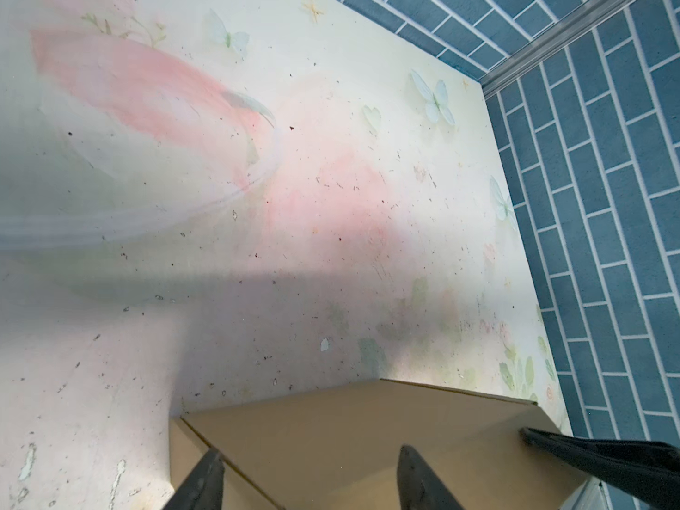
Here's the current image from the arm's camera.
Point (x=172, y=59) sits 26.4cm from the camera.
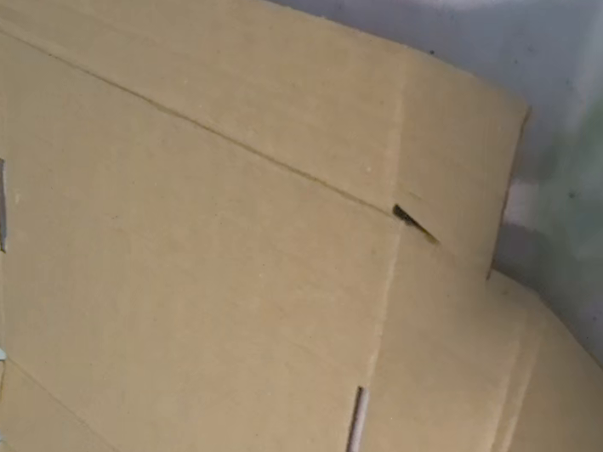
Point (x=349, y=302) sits 15.6cm from the camera.
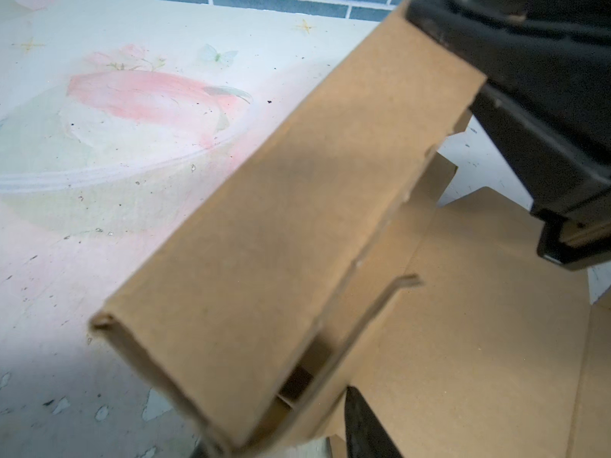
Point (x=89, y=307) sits 16.5cm from the camera.
